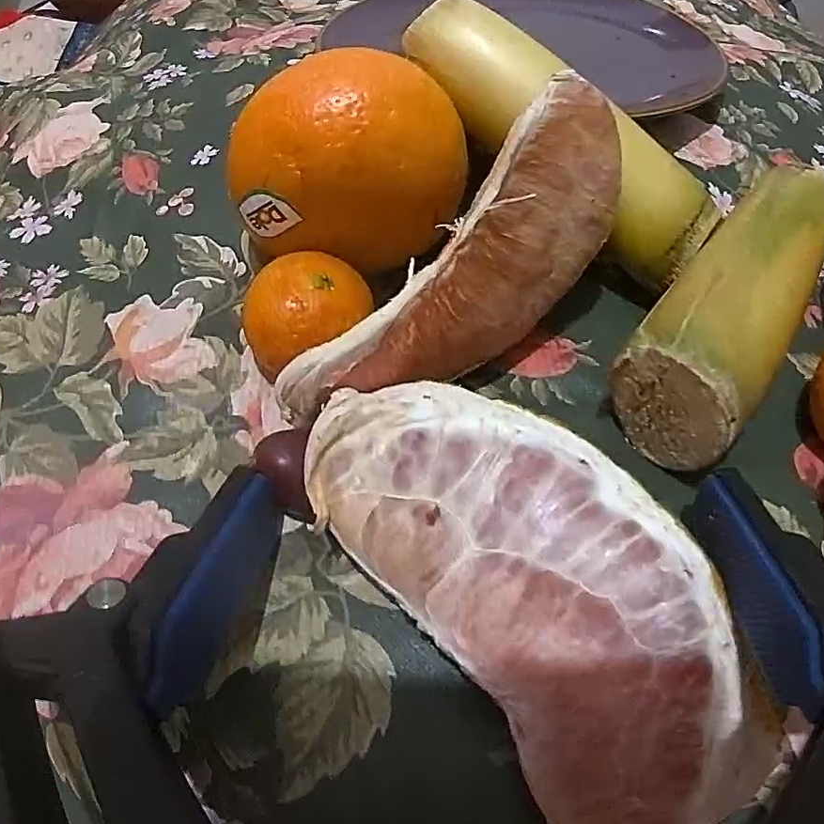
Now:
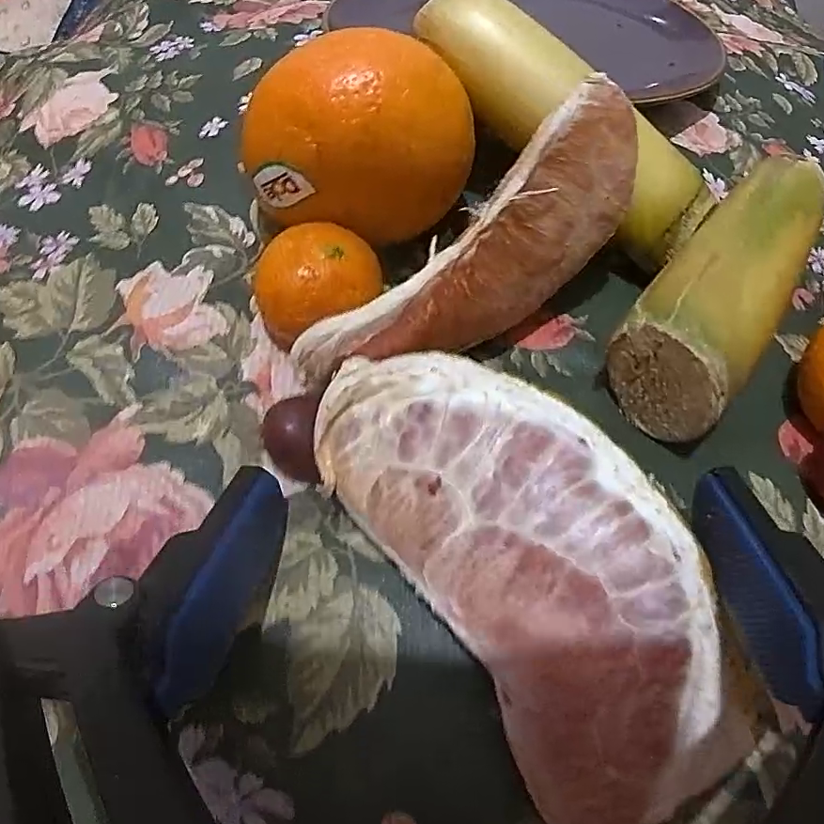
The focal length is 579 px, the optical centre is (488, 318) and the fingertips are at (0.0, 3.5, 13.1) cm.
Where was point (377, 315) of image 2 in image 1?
[358, 341]
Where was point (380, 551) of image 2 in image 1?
[377, 586]
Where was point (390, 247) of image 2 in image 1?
[379, 274]
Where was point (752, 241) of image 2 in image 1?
[757, 254]
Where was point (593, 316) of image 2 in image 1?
[596, 340]
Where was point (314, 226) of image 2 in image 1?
[302, 255]
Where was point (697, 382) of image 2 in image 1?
[704, 408]
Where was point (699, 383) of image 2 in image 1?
[706, 409]
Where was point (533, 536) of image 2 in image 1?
[539, 561]
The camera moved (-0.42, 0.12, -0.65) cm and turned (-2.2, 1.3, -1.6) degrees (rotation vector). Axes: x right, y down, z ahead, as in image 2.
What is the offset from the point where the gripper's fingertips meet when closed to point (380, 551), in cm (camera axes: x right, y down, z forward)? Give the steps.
In image 1: (377, 586)
Lens distortion: too large to triangulate
Depth by eye ~ 11.2 cm
Right of the camera ~ -2.2 cm
Down from the camera ~ 4.8 cm
Offset = (right, down, depth) - fingertips = (-2.2, 4.8, 11.2) - (0.0, 3.5, 13.1) = (-2.2, 1.3, -1.9) cm
Between the fingers? maybe
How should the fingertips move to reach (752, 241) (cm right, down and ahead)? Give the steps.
In image 1: (757, 254)
Lens distortion: too large to triangulate
Depth by eye ~ 14.1 cm
Right of the camera ~ 7.0 cm
Down from the camera ~ -2.0 cm
Offset = (right, down, depth) - fingertips = (7.0, -2.0, 14.1) - (0.0, 3.5, 13.1) = (7.0, -5.5, 1.0) cm
Between the fingers? no
